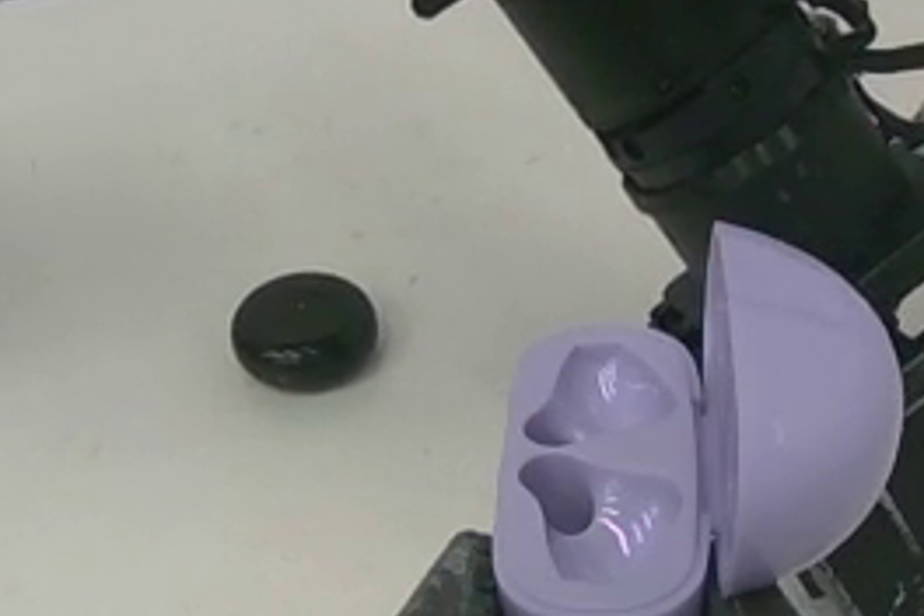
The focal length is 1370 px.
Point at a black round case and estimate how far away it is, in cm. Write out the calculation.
Position in the image: (309, 327)
Endpoints: (232, 332), (379, 332)
Apparent size = 379 − 232 = 147 px
True size ≈ 4.8 cm
Distance from the camera = focal length × true size / apparent size = 1370 × 4.8 / 147 = 44.7 cm
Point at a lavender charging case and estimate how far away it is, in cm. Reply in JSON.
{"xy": [614, 523], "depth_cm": 13.1}
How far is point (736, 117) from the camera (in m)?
0.299
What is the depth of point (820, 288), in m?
0.130
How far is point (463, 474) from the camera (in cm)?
43.5
